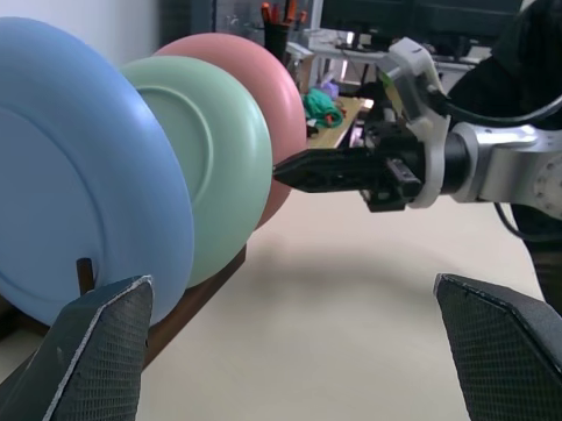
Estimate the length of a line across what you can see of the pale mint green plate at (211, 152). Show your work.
Real size ≈ 12.2 cm
Edge pixels: (182, 57), (240, 247)
Size in the image = sqrt((240 - 182)^2 + (247 - 57)^2) = 199 px
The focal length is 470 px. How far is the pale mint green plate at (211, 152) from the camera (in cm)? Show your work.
Depth = focal length * real size / size in the image = 470 * 12.2 / 199 = 28.8 cm
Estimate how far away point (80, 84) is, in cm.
19.7
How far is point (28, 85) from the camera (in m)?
0.199
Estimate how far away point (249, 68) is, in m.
0.341
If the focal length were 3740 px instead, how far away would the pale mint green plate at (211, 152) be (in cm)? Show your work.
Depth = focal length * real size / size in the image = 3740 * 12.2 / 199 = 229.3 cm
